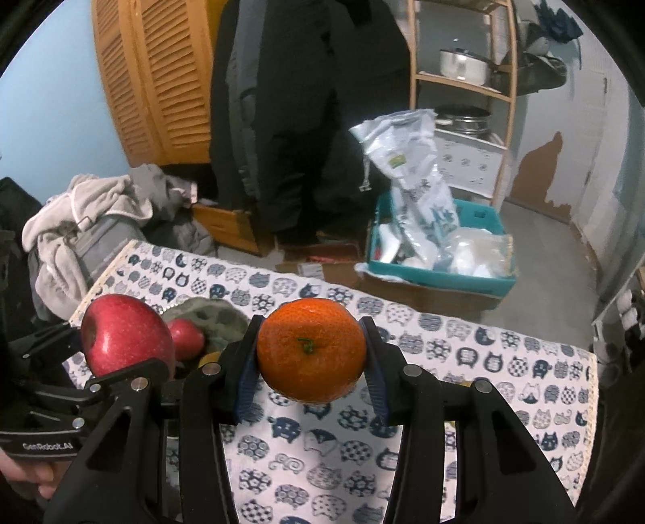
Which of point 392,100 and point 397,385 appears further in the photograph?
point 392,100

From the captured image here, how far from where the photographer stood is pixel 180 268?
1.659 ft

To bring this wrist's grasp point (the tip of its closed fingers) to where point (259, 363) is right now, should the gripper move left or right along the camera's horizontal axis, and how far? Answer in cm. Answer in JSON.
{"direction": "left", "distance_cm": 2.2}

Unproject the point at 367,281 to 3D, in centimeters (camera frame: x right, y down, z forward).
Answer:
(12.3, 4.6, 54.1)

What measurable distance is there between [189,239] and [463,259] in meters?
0.974

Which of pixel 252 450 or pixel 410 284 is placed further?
pixel 410 284

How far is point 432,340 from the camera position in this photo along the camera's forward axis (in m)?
0.341

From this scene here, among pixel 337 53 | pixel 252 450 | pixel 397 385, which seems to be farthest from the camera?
pixel 337 53

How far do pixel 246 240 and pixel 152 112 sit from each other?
66.3 centimetres

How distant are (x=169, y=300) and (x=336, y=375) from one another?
494 millimetres

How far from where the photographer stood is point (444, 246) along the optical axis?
0.504 metres

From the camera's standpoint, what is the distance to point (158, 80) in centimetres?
56.8

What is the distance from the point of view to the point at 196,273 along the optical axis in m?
0.490

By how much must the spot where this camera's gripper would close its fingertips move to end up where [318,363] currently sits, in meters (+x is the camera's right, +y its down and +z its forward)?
(0.001, 0.000, -0.047)

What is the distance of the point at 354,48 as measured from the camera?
39.6 centimetres

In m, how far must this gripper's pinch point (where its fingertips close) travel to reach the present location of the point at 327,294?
0.278

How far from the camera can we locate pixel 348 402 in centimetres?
30.0

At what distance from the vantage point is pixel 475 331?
326 millimetres

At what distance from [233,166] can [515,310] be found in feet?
3.678

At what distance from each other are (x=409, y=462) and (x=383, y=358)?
0.149 feet

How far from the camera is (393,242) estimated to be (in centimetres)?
56.9

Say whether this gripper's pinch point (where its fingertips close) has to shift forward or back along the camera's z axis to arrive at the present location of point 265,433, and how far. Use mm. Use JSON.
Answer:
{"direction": "forward", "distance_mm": 130}

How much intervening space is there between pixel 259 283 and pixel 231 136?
39.0 cm

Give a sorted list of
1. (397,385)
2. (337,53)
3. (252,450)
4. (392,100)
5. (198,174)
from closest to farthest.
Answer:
(397,385) → (252,450) → (337,53) → (392,100) → (198,174)

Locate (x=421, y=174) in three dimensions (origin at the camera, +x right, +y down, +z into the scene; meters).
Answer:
(0.261, -0.205, 0.528)

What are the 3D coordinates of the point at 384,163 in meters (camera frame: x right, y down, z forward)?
(0.144, -0.194, 0.453)
